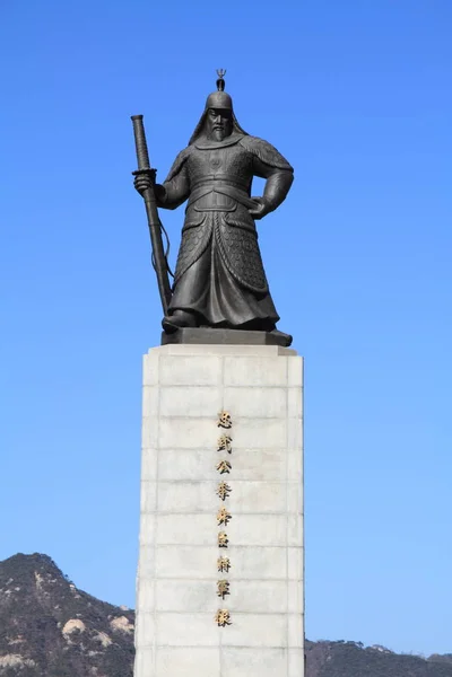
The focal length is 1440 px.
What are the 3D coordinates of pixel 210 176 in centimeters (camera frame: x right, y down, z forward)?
(-14, -147, 1305)

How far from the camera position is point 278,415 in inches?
481

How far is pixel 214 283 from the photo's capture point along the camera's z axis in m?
12.8

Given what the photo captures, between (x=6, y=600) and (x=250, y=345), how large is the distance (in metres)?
58.0

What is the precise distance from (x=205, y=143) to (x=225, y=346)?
2.02 m

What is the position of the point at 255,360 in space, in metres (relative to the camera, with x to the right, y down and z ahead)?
(0.26, 0.19, 12.31)

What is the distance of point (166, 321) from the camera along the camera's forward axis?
12656 mm

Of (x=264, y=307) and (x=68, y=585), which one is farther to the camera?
(x=68, y=585)

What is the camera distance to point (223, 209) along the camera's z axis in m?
12.9

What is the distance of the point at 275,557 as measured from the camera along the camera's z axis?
39.2 feet

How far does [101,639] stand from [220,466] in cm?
5350

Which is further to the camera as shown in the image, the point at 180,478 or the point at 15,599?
the point at 15,599

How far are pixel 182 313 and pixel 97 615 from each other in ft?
184

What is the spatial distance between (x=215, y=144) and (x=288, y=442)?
9.51ft

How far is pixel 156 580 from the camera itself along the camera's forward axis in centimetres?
1193

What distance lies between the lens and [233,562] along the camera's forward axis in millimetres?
11938

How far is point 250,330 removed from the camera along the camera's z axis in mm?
12648

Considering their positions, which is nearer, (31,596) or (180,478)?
(180,478)

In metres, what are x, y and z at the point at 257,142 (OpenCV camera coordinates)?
(0.28, -1.80, 13.20)

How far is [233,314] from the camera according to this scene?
12.7 metres

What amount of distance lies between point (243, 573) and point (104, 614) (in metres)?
57.0
